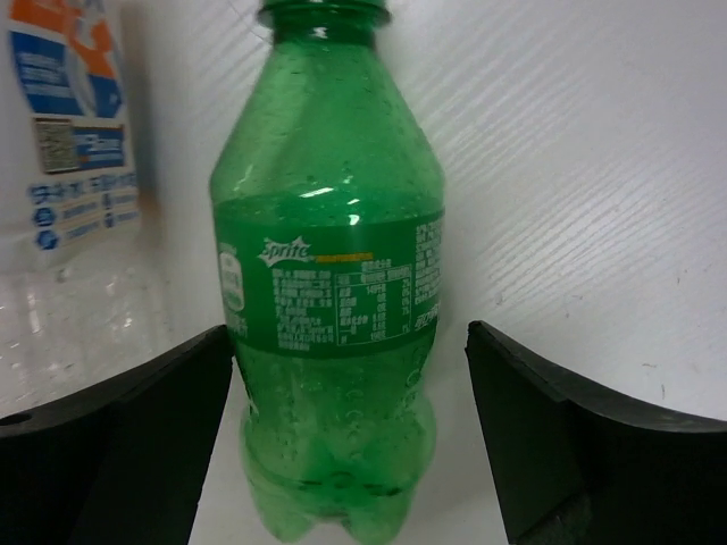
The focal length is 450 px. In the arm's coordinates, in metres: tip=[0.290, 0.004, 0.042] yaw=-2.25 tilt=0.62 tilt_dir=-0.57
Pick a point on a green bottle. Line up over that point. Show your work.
Green bottle: pixel (329, 284)
Spot straight below the gripper: (350, 333)
Offset right in the image ≈ 0.000 m
Offset up in the image ≈ 0.028 m
Image right, in the arm's axes = (cos(yaw), sin(yaw)) = (cos(-2.25), sin(-2.25)) = (-0.628, -0.778)
Image up, in the arm's axes = (-sin(yaw), cos(yaw)) = (0.778, -0.628)
Move = offset right × image right + offset up × image up = 0.000 × (-0.628, -0.778) + 0.028 × (0.778, -0.628) = (0.022, -0.018) m
Goal = tip + move = (0.290, 0.004) + (0.022, -0.018) = (0.312, -0.014) m
Length of the move = √(0.022² + (-0.018)²) = 0.028 m
Lined up before the move (within 0.02 m)? 0.028 ≥ 0.02, so no
